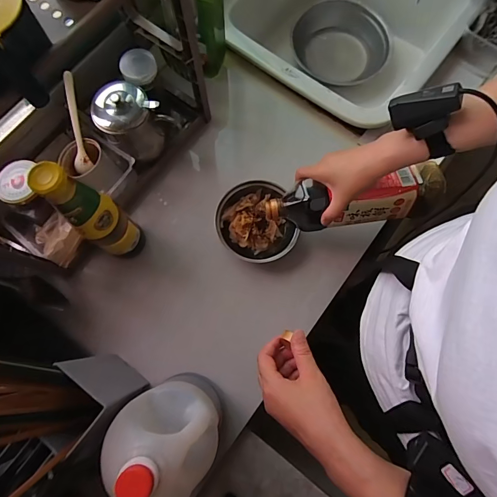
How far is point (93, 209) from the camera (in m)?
0.47
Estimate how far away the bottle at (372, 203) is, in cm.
53.5
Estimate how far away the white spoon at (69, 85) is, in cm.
56.3
